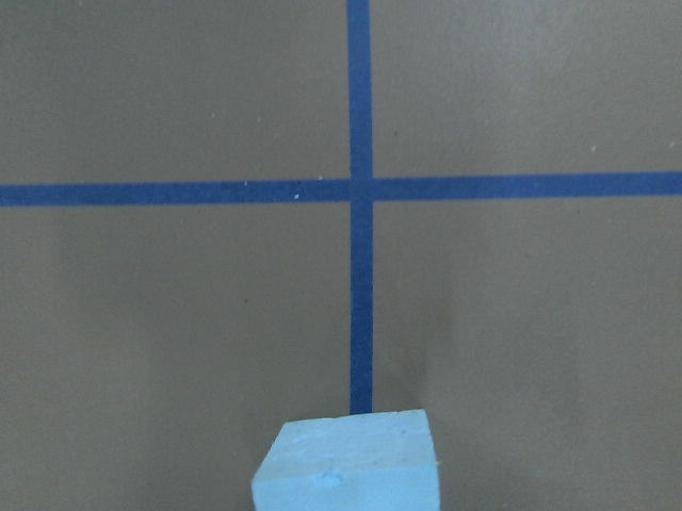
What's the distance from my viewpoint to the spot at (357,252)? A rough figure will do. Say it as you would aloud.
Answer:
twenty-two centimetres
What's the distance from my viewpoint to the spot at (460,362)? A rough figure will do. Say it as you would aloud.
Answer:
twenty-one centimetres
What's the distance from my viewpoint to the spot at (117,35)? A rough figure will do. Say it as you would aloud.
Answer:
twenty-two centimetres
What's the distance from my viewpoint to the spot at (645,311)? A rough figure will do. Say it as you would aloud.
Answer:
twenty-one centimetres
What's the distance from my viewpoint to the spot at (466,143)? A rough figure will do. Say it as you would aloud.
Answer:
twenty-one centimetres
